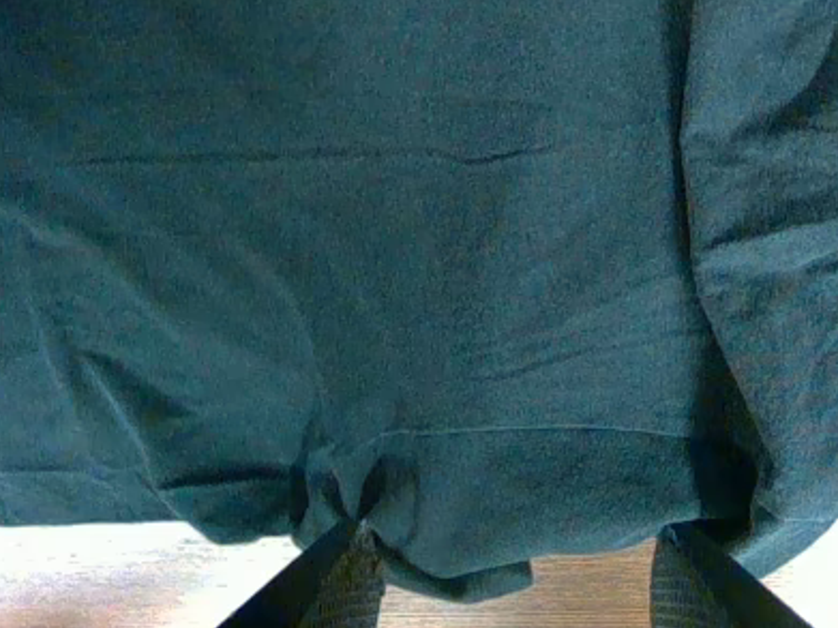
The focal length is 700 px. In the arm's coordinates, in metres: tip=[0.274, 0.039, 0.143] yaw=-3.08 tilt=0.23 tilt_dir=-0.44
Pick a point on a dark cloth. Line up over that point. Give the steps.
Dark cloth: pixel (397, 226)
Going straight down, the gripper lands at: (604, 273)
Error right in the image ≈ -0.074 m
Error up in the image ≈ 0.012 m
Image right, in the arm's axes = (cos(yaw), sin(yaw)) = (cos(-3.08), sin(-3.08)) = (-0.998, -0.062)
Image up, in the arm's axes = (-sin(yaw), cos(yaw)) = (0.062, -0.998)
Move = error right × image right + error up × image up = -0.074 × (-0.998, -0.062) + 0.012 × (0.062, -0.998) = (0.075, -0.007) m
New position = tip + move = (0.274, 0.039) + (0.075, -0.007) = (0.349, 0.032) m
Distance to move = √(0.075² + (-0.007)²) = 0.075 m
Lined up to begin with (within 0.02 m)? 0.075 ≥ 0.02, so no
